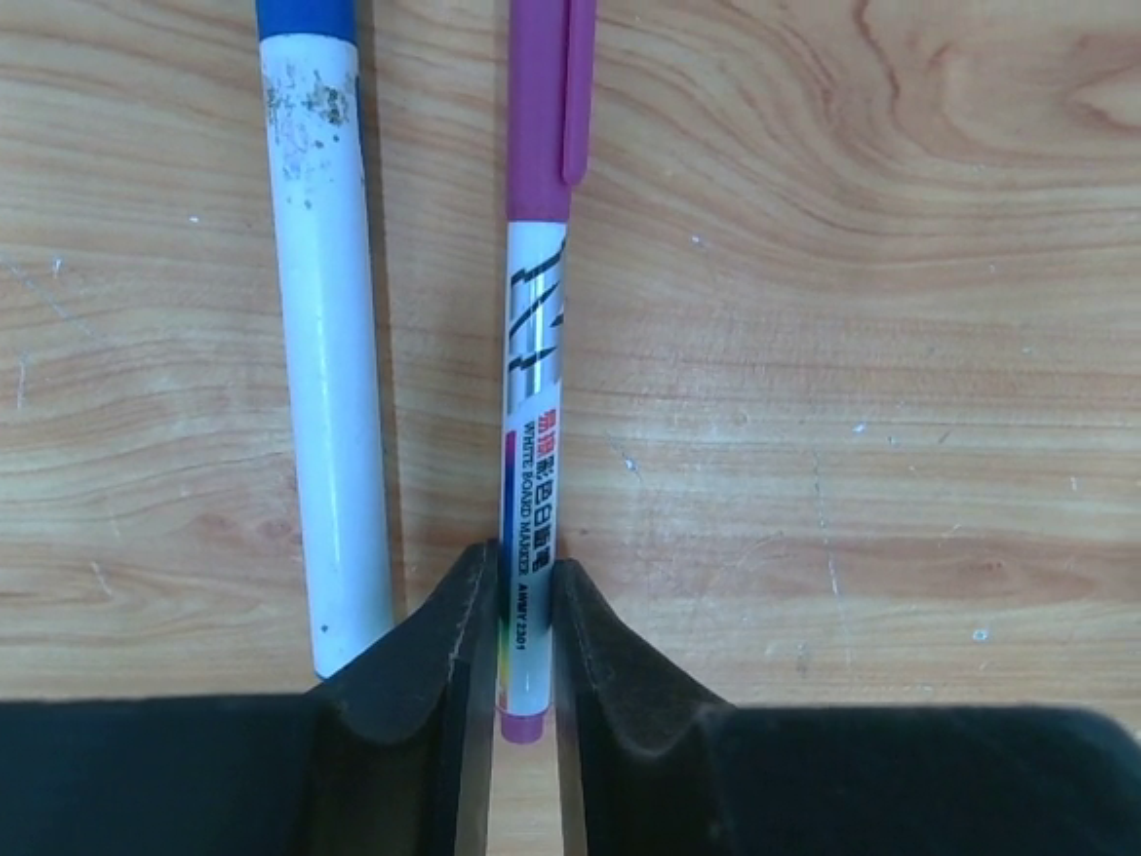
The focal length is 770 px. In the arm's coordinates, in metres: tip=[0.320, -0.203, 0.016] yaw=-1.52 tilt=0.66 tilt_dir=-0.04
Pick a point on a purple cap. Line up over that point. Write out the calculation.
Purple cap: pixel (549, 86)
Where the gripper would land: (525, 569)
Offset right in the image ≈ 0.001 m
Offset up in the image ≈ 0.084 m
Image right, in the arm's axes = (cos(yaw), sin(yaw)) = (cos(-1.52), sin(-1.52)) = (0.051, -0.999)
Image up, in the arm's axes = (-sin(yaw), cos(yaw)) = (0.999, 0.051)
Move = offset right × image right + offset up × image up = 0.001 × (0.051, -0.999) + 0.084 × (0.999, 0.051) = (0.084, 0.003) m
Goal = tip + move = (0.320, -0.203) + (0.084, 0.003) = (0.404, -0.200) m
Distance to move = √(0.084² + 0.003²) = 0.084 m
Lined up already (within 0.02 m)? 0.084 ≥ 0.02, so no
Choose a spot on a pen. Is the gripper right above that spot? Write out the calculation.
Pen: pixel (311, 67)
Where the gripper would land: (525, 569)
Offset right in the image ≈ -0.035 m
Offset up in the image ≈ 0.085 m
Image right, in the arm's axes = (cos(yaw), sin(yaw)) = (cos(-1.52), sin(-1.52)) = (0.051, -0.999)
Image up, in the arm's axes = (-sin(yaw), cos(yaw)) = (0.999, 0.051)
Move = offset right × image right + offset up × image up = -0.035 × (0.051, -0.999) + 0.085 × (0.999, 0.051) = (0.083, 0.039) m
Goal = tip + move = (0.320, -0.203) + (0.083, 0.039) = (0.403, -0.164) m
Distance to move = √(0.083² + 0.039²) = 0.092 m
Lined up (within 0.02 m)? 0.092 ≥ 0.02, so no
